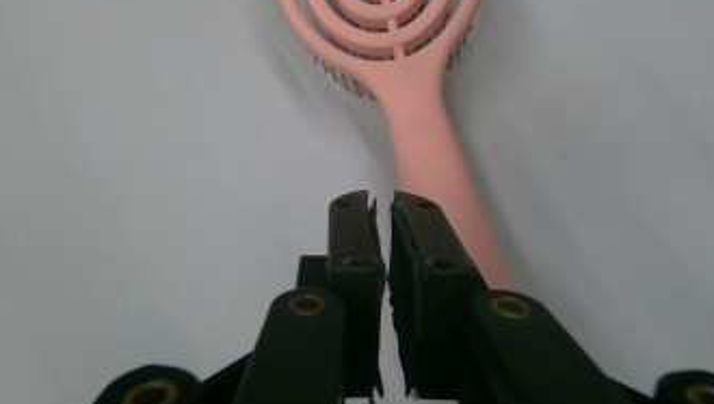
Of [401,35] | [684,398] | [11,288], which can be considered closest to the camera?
[684,398]

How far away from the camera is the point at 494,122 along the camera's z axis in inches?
7.28

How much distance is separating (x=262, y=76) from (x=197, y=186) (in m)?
0.054

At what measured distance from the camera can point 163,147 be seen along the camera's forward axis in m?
0.193

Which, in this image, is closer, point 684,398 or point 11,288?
point 684,398

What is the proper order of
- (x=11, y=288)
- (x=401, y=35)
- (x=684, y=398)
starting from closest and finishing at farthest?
(x=684, y=398), (x=401, y=35), (x=11, y=288)

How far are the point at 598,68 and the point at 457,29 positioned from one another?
63 millimetres

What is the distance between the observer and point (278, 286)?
178 millimetres

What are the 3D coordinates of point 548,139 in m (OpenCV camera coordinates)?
(0.072, -0.024, 0.182)

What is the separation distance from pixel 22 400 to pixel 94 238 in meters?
0.067

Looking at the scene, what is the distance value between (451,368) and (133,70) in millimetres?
191

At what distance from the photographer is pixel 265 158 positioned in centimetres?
18.9

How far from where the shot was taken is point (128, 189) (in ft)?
0.625

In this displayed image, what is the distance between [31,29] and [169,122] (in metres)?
0.089

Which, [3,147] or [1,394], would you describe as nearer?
[1,394]

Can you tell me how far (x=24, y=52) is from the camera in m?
0.208

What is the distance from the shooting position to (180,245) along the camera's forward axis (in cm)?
18.4

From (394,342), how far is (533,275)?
0.055 metres

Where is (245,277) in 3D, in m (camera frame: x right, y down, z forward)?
(-0.043, 0.029, 0.179)

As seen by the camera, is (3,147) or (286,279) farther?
(3,147)

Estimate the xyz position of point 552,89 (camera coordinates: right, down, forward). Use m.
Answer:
(0.076, -0.044, 0.186)

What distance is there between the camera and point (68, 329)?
18.1cm

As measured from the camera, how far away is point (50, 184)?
7.62 inches
